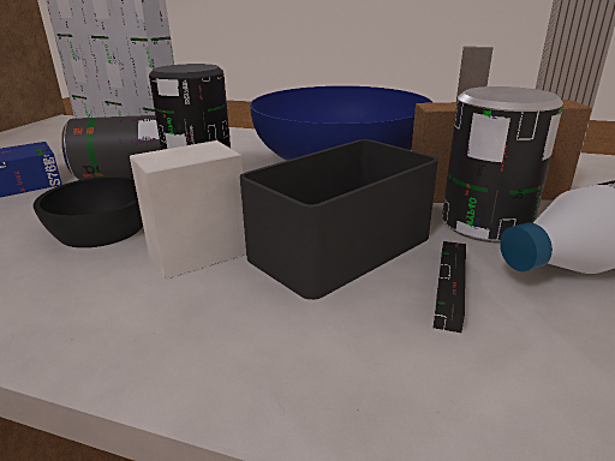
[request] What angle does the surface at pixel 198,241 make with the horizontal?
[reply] 90°
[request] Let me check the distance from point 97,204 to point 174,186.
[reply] 0.161 m
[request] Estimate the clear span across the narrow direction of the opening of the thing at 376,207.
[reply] 0.073 m
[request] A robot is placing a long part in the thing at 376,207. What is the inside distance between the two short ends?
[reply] 0.129 m
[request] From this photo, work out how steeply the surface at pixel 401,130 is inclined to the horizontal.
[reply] 84°
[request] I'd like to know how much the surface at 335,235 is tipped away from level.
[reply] 90°
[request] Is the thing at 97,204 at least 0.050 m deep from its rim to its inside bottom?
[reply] no
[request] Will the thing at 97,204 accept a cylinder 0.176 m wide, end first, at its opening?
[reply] no
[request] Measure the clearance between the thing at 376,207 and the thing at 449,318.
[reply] 0.022 m
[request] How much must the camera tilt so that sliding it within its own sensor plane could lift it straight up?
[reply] 27°
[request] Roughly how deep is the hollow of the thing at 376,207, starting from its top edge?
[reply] 0.064 m
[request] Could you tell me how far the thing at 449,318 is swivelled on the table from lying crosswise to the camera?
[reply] 72°
